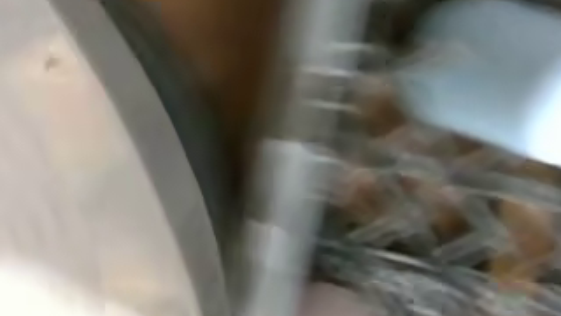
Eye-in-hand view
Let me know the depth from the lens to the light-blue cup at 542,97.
25.6 centimetres
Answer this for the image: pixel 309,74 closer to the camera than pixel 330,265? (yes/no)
yes
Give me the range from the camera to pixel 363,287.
35.3 centimetres
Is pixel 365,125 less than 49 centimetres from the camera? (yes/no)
yes
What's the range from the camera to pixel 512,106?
26.1 centimetres
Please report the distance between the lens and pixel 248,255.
30.3 centimetres
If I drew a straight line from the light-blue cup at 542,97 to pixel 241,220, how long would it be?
17.2 centimetres
